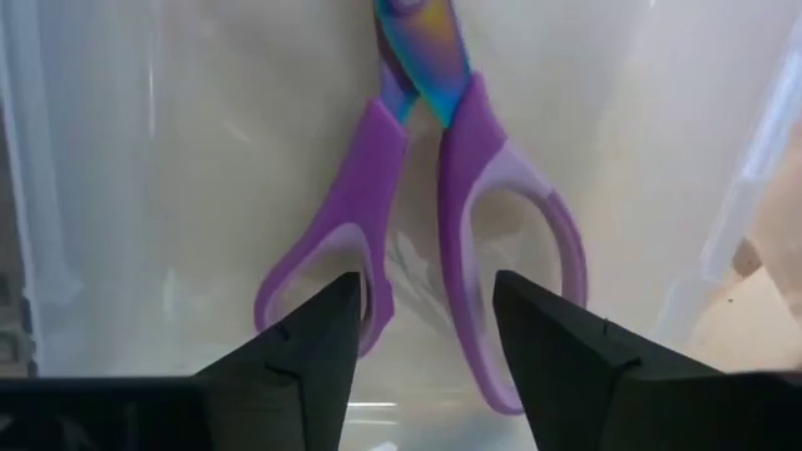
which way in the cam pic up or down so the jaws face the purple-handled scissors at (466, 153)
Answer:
up
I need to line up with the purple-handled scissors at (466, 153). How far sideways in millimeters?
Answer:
6 to the right
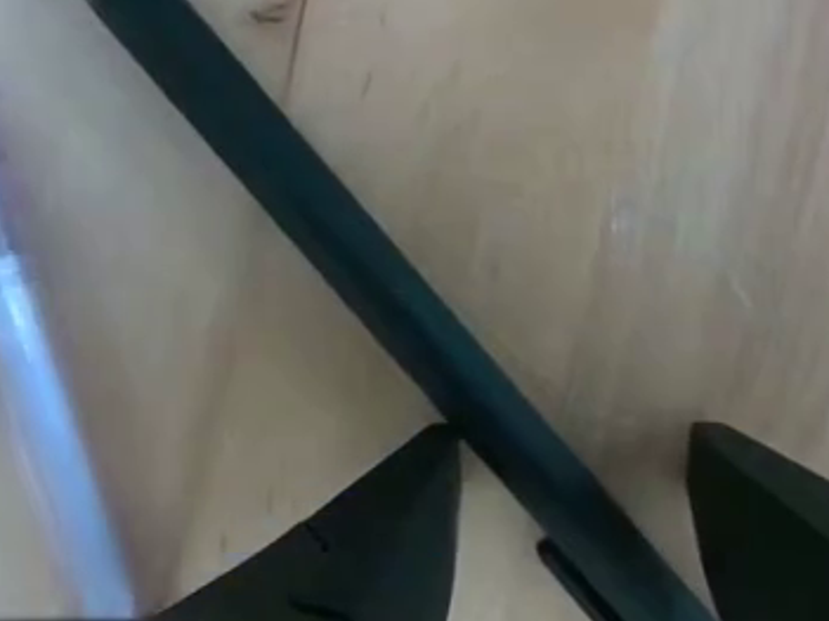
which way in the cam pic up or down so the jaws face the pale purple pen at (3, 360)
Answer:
up
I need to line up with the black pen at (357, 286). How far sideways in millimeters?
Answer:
32 to the left
